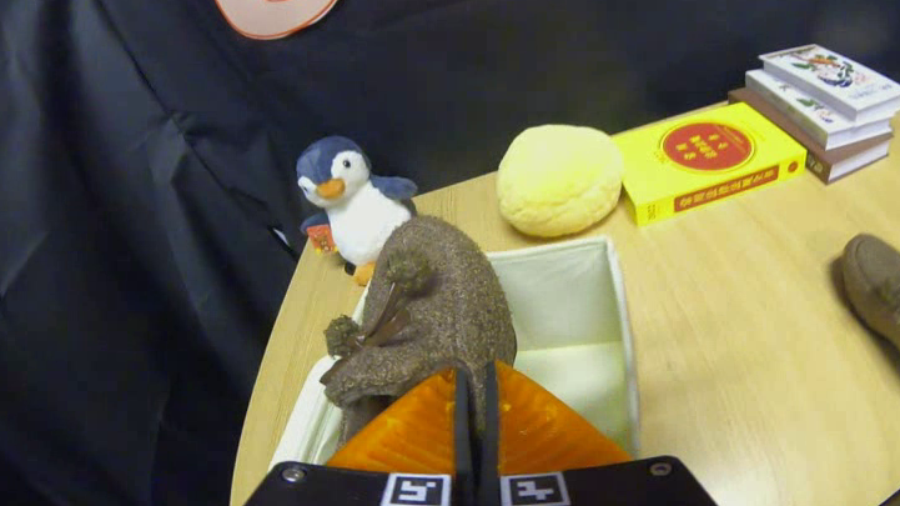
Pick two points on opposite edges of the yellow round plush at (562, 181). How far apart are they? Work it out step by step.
Real size ≈ 15.6 cm
Edges: (496, 181), (622, 181)
Size in pixels = 622 - 496 = 126 px
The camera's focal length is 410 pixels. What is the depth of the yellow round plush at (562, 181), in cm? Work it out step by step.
Distance = focal length × real size / size in pixels = 410 × 15.6 / 126 = 50.8 cm
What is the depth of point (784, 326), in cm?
29.0
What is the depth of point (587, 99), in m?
0.705
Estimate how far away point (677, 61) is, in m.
0.653
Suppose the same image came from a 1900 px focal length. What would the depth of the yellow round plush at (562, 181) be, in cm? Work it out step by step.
Distance = focal length × real size / size in pixels = 1900 × 15.6 / 126 = 235.2 cm
